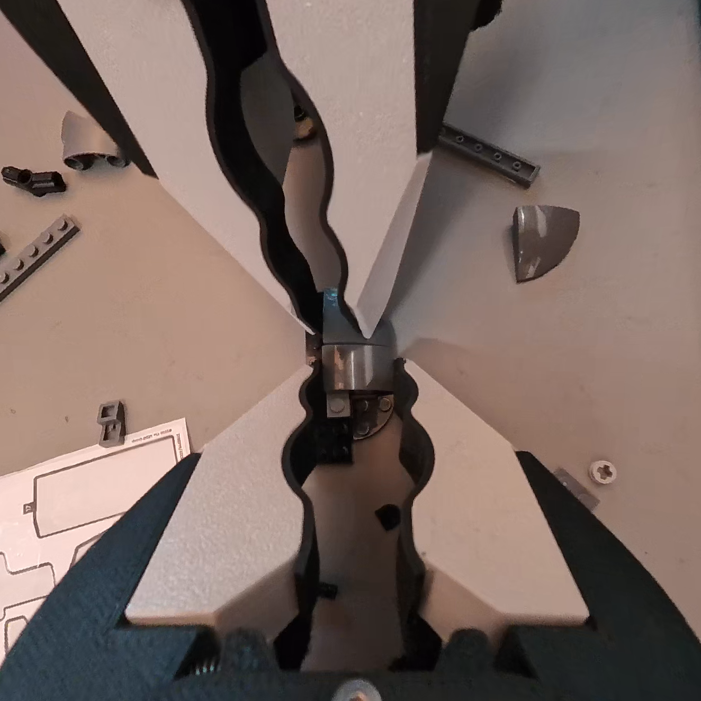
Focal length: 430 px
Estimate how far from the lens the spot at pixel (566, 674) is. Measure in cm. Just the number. 4.9
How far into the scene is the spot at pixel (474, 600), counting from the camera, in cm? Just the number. 5.9
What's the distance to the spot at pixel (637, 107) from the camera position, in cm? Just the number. 17.3
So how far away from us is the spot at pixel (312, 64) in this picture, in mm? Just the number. 87
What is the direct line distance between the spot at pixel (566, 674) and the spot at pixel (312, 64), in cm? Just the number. 10.7
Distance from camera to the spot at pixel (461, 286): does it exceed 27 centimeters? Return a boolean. False
